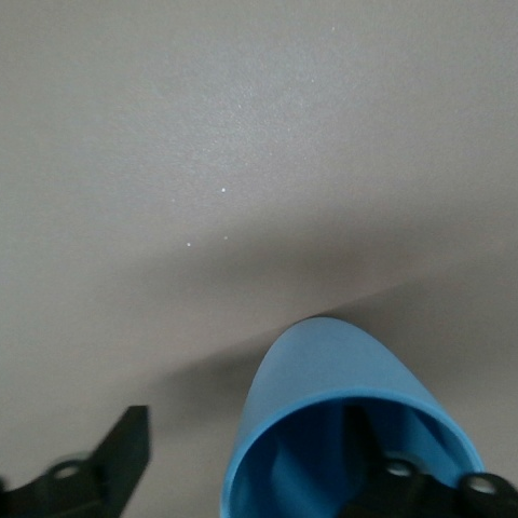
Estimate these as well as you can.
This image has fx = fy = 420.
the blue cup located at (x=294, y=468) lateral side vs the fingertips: right
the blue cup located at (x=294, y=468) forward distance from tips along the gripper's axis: 0.026 metres
